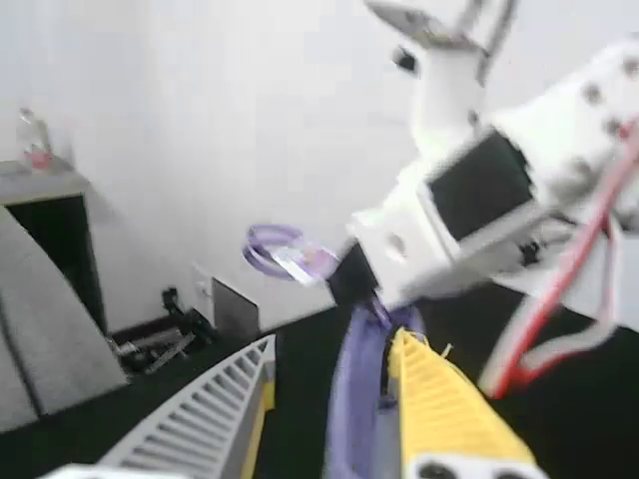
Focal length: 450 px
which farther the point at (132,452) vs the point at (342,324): point at (342,324)
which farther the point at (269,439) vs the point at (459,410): point at (269,439)
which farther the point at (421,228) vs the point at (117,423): point at (117,423)
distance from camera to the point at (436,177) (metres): 0.150
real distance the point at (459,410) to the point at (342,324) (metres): 0.472
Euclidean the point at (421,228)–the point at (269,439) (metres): 0.309
